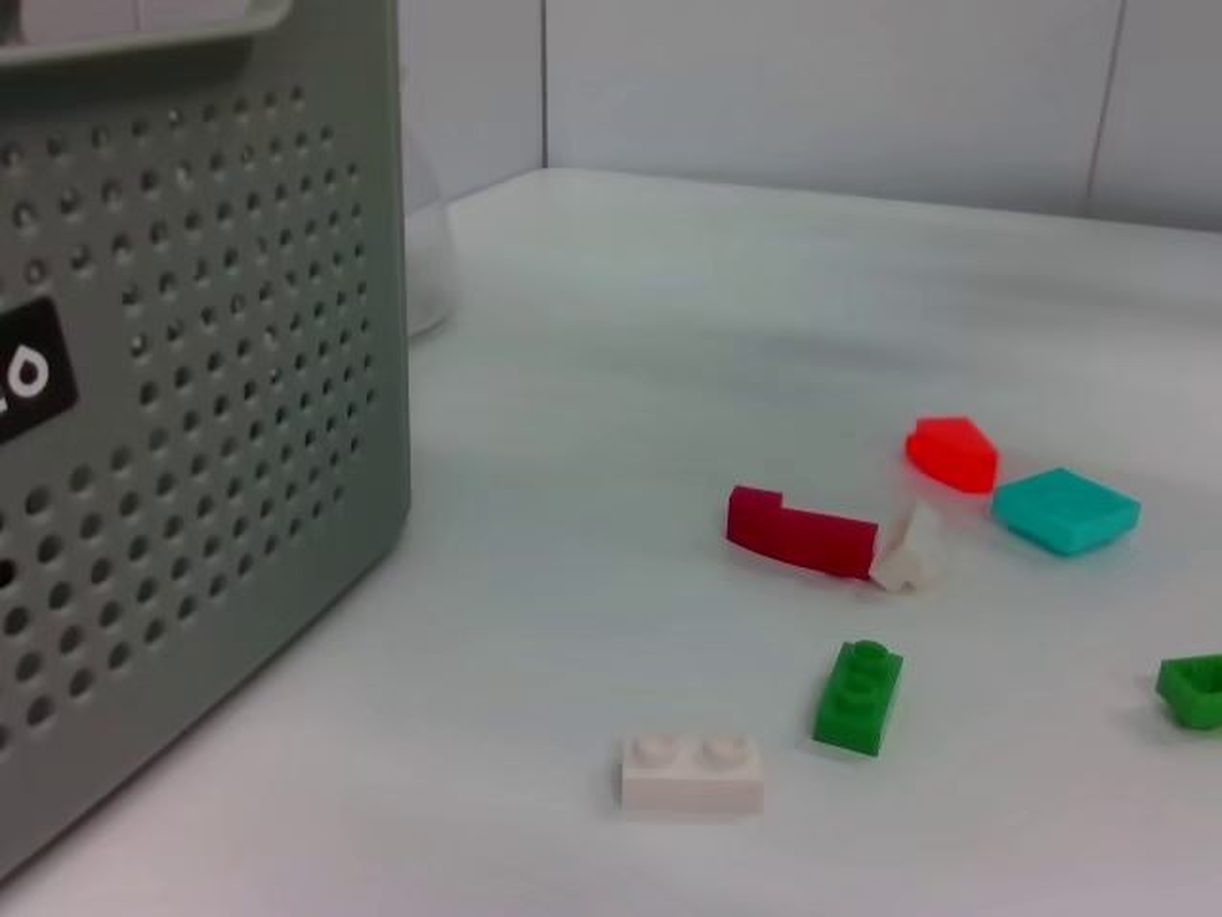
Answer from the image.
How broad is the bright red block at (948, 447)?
1.3 inches
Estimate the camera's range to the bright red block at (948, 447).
16.2 inches
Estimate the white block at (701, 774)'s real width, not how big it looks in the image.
0.7 inches
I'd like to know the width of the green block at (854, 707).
0.6 inches
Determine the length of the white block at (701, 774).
1.2 inches
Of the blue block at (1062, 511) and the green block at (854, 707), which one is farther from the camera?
The blue block
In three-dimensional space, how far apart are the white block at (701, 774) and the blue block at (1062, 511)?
6.9 inches
